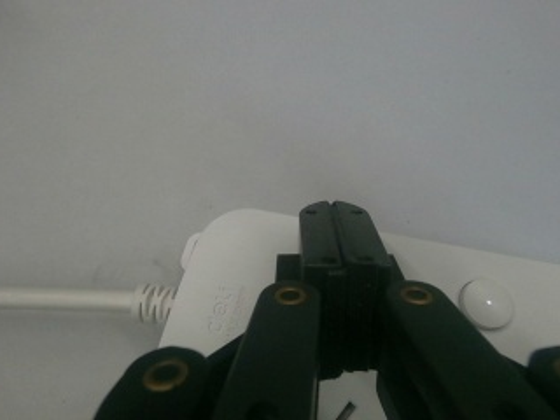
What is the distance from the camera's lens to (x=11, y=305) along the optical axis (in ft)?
0.401

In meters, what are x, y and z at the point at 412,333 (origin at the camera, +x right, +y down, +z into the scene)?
(0.021, 0.020, 0.060)

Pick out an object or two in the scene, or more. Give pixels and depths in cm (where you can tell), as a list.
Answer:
- power strip [221,289]: 11.0 cm
- ribbed cord [27,298]

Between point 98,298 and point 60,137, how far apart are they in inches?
3.70

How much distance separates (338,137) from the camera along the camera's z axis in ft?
0.564

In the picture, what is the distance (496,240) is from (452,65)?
96mm

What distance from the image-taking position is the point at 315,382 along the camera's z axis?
0.055 m

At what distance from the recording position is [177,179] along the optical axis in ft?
0.540

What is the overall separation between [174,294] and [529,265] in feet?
0.354

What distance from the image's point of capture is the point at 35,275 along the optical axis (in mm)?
147

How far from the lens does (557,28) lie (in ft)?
0.658

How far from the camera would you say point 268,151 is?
169 mm

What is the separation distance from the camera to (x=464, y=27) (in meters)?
0.204

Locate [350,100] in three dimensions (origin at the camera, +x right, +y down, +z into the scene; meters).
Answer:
(0.034, -0.052, 0.181)

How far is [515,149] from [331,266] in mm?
138

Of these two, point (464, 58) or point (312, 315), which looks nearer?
point (312, 315)

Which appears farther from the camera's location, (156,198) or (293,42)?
(293,42)

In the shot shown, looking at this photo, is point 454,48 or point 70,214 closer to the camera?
point 70,214
